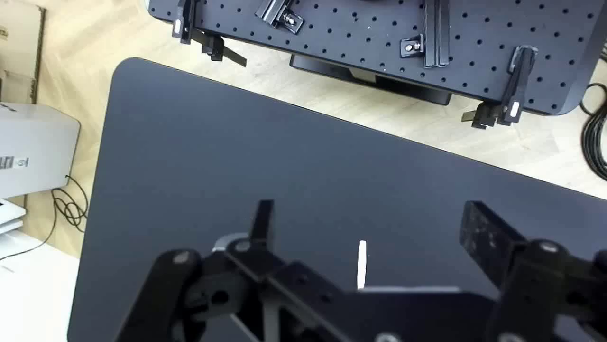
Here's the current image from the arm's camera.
> camera to the point at (132, 161) distance pls
I need it in mm.
Around 698 mm.
> How far does the point at (101, 60) lie from the point of view of this shot? I need it in mm.
Around 1493 mm.
> I'd like the distance from the camera to the point at (507, 201). I need it in mm.
Around 561 mm.
> For this image, is the camera closer to the point at (496, 264) or not, when compared with the point at (321, 43)?
Yes.
> Quick one: depth of the point at (124, 254)? I need it in mm.
Around 733 mm.
> From where this photo was taken, how far away is the point at (433, 25)? I need it in mm.
Around 512 mm.
> The point at (433, 25) is how far from the point at (507, 201)? I need it in mm.
Around 301 mm.
> Report the point-to-point distance between the point at (101, 60) and the point at (132, 161). I need it in mm.
Around 1059 mm.
